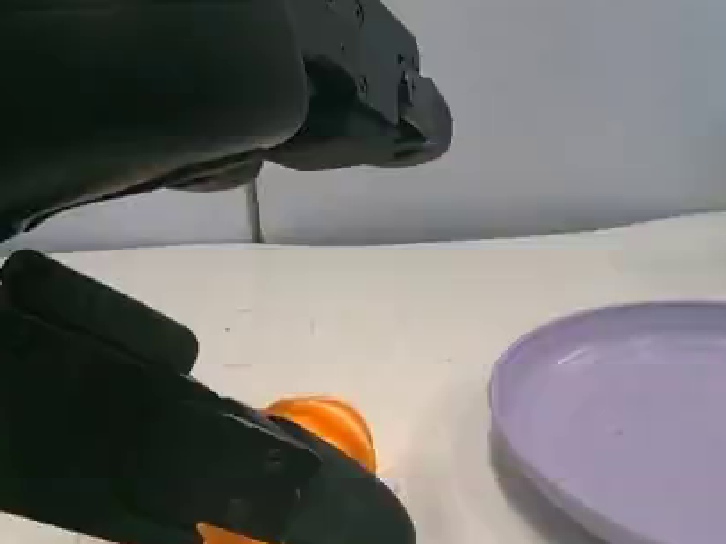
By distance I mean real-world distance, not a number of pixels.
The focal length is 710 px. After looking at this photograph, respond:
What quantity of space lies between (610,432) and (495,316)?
0.454ft

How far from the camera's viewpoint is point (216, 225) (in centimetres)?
60.6

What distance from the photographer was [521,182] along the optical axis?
581 mm

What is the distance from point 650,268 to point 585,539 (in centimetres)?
28.9

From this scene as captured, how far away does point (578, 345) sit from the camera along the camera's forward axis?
0.37 metres

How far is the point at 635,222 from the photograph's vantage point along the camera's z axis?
60.1cm

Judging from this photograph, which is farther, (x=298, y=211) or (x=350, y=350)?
(x=298, y=211)

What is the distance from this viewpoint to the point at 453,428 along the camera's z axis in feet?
1.07

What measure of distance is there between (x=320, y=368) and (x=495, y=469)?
12.5 cm

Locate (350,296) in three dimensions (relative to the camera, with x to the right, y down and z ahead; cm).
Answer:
(-0.9, 1.7, 48.2)

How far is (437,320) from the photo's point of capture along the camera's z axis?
43.6cm

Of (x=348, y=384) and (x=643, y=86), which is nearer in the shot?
(x=348, y=384)

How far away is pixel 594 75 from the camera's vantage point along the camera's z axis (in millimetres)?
547

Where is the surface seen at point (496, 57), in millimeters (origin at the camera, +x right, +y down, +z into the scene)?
(99, -161, 542)

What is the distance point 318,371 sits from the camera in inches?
15.18

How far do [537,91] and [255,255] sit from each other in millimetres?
253

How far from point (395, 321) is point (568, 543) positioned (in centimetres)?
20.5

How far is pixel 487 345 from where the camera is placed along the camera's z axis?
40.2 cm

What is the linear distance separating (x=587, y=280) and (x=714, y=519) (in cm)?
24.2

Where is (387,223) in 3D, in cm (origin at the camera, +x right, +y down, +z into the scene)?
(2.0, -4.0, 59.5)
